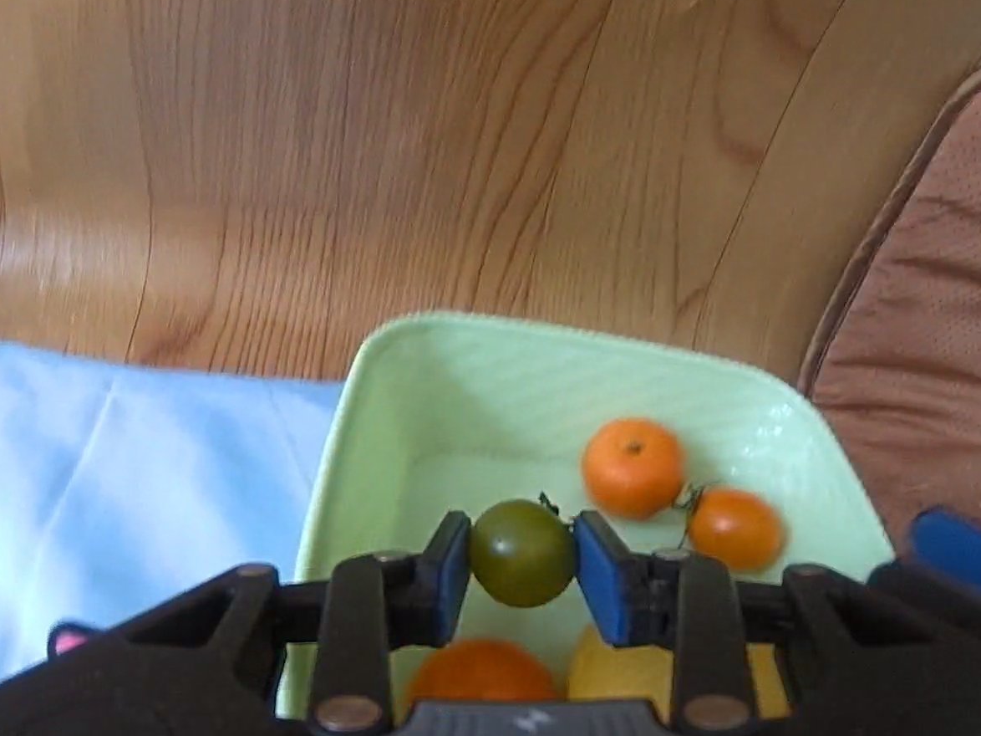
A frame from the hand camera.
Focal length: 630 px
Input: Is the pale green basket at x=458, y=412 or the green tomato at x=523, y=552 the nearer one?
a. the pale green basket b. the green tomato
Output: b
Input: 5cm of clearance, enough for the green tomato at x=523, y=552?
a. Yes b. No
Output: a
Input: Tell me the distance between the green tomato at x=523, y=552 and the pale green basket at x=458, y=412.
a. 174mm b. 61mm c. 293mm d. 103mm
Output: d
